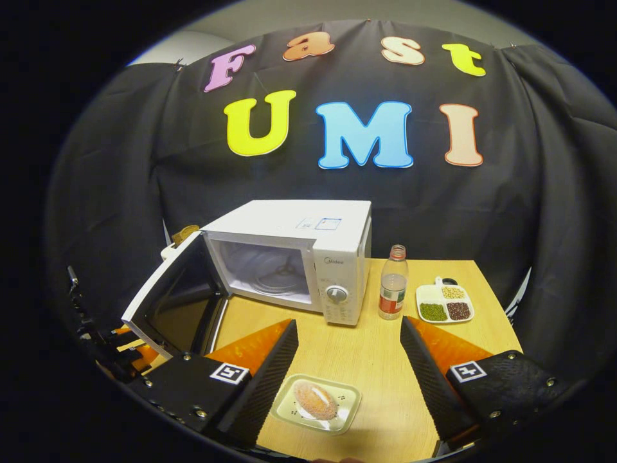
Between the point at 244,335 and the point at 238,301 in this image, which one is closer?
the point at 244,335

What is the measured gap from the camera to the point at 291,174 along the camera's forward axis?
29.27 inches

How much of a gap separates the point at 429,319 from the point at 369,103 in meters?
0.77

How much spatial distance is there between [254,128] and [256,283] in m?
0.66

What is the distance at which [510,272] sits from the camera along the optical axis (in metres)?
0.55

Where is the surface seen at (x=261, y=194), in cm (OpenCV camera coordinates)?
(-19.4, -16.9, 81.2)

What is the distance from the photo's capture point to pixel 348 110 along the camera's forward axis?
1.937 ft

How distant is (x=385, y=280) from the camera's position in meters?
0.39

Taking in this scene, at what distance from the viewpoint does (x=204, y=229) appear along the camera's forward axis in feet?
1.64

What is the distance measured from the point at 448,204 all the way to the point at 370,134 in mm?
392

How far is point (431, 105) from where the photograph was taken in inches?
19.23

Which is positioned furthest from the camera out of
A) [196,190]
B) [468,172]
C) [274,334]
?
[196,190]

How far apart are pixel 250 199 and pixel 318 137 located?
39.2 centimetres

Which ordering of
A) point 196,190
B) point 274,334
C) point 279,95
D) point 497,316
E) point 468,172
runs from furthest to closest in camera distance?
point 196,190
point 279,95
point 468,172
point 497,316
point 274,334

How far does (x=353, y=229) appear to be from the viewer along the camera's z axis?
406mm

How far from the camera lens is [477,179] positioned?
0.52 m

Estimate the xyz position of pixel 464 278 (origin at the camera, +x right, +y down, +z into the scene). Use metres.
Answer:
(0.478, 0.170, 0.485)

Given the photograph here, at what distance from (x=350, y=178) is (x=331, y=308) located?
494mm

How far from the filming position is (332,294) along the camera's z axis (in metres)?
0.37

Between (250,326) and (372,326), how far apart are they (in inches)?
11.81

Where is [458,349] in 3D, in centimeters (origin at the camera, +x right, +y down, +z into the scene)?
(7.7, 7.4, 7.0)

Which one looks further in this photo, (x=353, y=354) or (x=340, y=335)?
(x=340, y=335)

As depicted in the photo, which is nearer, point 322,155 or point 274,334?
point 274,334
